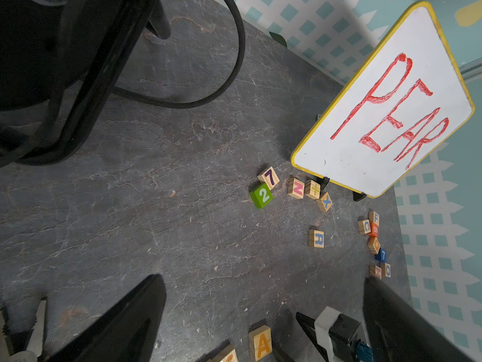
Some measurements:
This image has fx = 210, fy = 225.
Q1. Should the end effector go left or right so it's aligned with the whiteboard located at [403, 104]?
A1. right

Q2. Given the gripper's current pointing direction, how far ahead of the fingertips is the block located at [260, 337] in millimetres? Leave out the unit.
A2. 103

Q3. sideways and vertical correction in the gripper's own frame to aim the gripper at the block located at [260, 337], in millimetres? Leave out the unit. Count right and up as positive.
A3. -2, -246

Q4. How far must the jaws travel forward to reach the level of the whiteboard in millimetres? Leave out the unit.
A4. 319

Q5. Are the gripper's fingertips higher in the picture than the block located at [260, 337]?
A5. yes

